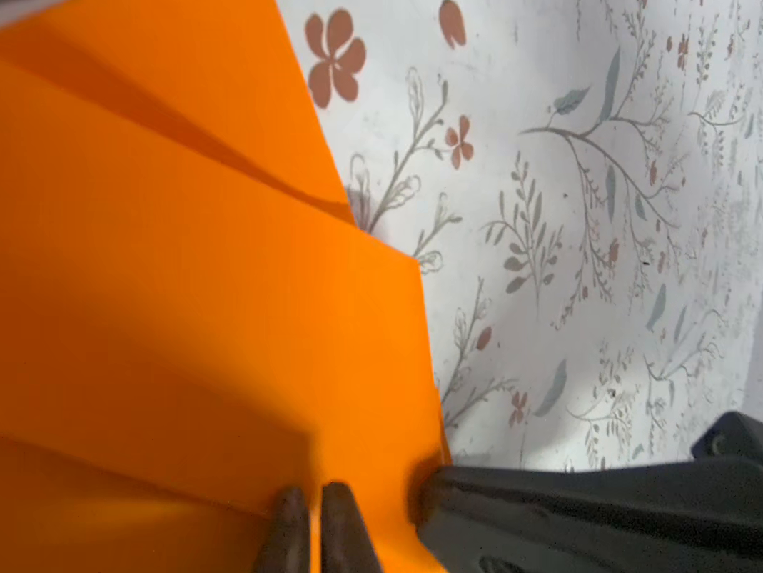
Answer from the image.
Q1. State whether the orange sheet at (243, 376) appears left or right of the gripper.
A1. In this image, the orange sheet at (243, 376) sits on the gripper's left.

